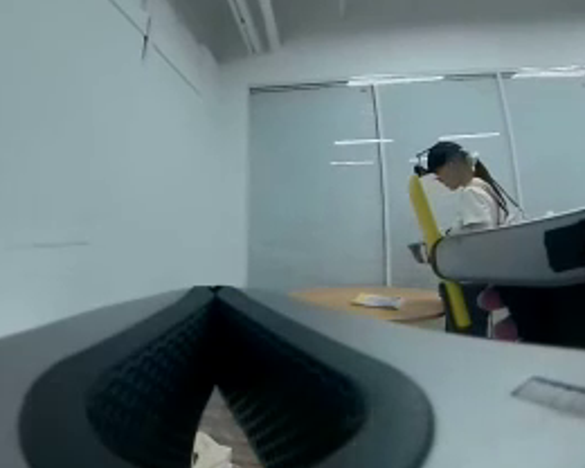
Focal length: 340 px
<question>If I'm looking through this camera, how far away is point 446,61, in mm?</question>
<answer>~2594 millimetres</answer>
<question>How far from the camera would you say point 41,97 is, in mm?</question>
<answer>~831 millimetres</answer>
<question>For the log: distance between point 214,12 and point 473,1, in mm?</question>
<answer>~2434 millimetres</answer>
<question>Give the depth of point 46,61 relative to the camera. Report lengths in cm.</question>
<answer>~81 centimetres</answer>
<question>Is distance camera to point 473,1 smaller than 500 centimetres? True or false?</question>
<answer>true</answer>
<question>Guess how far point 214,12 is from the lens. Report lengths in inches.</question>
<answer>~101 inches</answer>
